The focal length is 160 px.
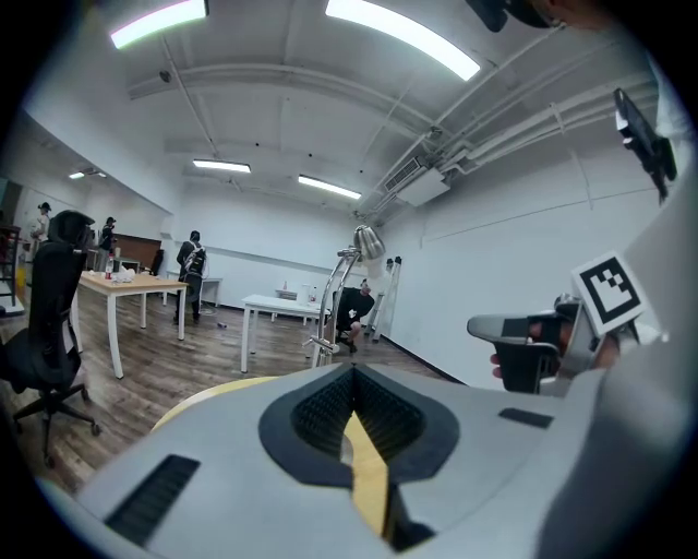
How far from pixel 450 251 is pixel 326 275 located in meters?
3.095

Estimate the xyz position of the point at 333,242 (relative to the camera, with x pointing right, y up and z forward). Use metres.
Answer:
(-0.516, 1.025, 4.485)

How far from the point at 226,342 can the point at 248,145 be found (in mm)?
3684

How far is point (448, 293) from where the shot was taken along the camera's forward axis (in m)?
2.370

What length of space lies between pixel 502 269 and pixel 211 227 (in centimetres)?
606.2

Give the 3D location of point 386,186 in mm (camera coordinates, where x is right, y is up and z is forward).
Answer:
(667, 1799, 2880)

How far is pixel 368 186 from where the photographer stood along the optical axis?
355.5 centimetres

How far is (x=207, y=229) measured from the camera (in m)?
3.485

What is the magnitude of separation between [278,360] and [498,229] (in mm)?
3329

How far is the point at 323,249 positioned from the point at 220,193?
336.0 cm

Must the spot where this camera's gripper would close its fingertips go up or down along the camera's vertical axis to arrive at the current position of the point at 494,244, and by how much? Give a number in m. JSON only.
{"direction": "up", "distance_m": 0.523}

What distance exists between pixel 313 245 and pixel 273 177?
202.6 centimetres

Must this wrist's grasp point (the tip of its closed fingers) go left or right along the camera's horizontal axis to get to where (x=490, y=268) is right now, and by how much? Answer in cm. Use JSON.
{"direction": "right", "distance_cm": 179.0}

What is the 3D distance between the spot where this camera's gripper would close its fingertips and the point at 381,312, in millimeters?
3685

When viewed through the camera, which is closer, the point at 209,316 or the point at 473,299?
the point at 473,299

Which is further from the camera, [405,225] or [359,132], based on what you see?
[405,225]

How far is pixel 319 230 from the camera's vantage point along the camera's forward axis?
4.377 meters

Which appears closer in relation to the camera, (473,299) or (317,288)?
(473,299)

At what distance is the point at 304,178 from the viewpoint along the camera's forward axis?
272.9cm

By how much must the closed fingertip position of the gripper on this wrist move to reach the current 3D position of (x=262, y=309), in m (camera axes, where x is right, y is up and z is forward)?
(-0.886, -0.238, 1.379)

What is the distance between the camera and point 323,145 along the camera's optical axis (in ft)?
8.399

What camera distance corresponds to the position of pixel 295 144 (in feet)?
8.341

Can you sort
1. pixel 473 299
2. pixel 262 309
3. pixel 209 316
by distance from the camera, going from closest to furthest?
pixel 262 309 → pixel 473 299 → pixel 209 316

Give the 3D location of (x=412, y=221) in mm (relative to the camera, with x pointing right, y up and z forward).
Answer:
(1384, 1337, 3505)

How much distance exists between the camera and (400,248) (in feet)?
12.437

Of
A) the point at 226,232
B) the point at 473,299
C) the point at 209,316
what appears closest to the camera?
the point at 473,299

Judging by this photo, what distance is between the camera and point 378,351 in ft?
9.732
